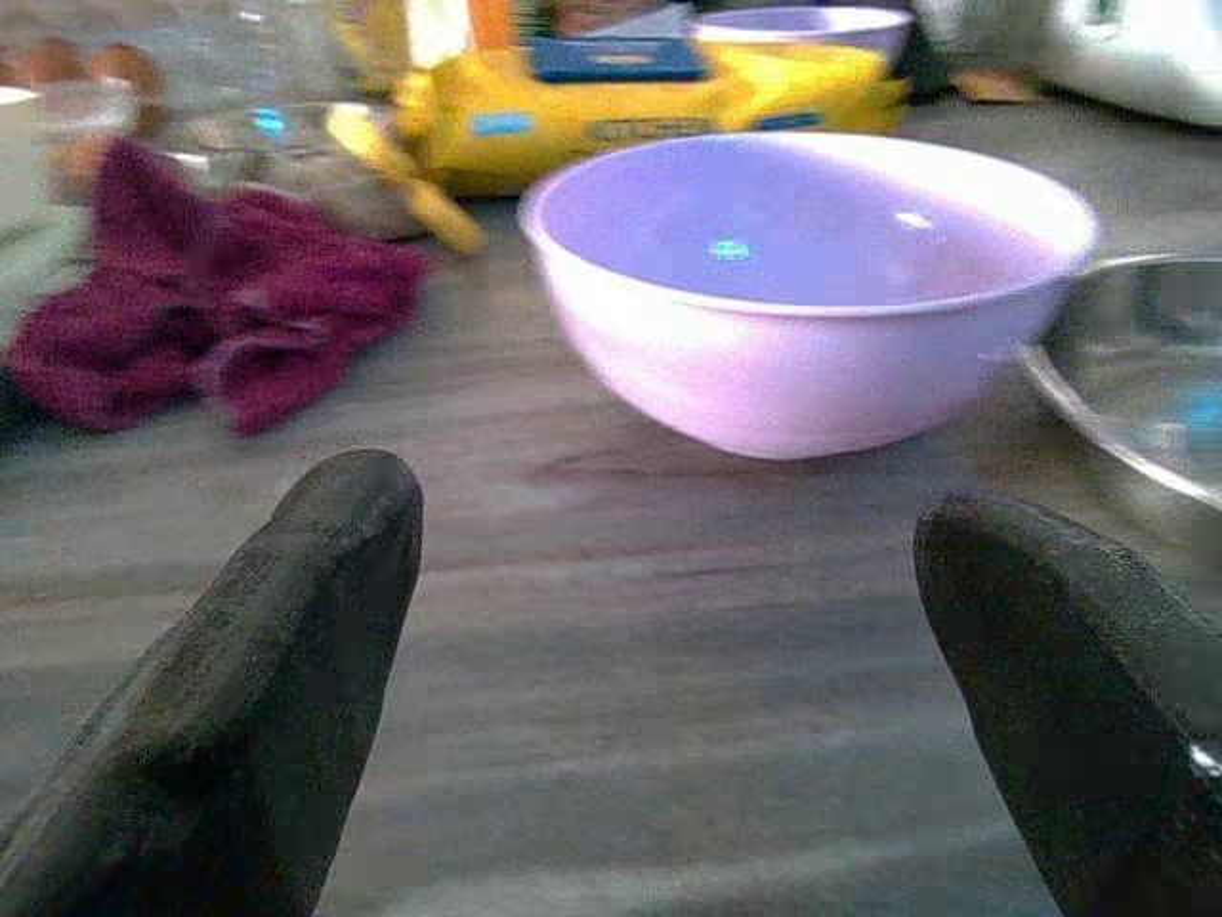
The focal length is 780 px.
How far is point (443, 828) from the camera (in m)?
0.138
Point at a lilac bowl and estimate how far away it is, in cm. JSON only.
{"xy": [736, 276], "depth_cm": 24.8}
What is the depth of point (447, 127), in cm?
36.5
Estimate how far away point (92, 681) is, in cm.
16.8
